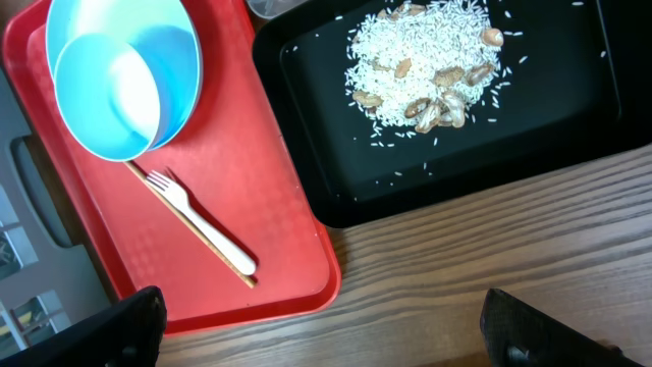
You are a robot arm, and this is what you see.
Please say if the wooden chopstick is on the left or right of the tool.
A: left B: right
A
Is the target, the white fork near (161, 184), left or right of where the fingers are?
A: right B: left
B
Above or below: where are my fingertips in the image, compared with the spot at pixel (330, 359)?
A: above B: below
A
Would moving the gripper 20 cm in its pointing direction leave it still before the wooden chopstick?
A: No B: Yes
B
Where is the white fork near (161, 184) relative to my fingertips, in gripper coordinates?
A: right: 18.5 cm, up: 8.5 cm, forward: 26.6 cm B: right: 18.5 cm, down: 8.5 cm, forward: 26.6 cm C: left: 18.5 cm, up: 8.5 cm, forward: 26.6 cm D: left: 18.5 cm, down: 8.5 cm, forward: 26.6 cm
D
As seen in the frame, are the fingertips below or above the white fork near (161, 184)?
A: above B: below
B
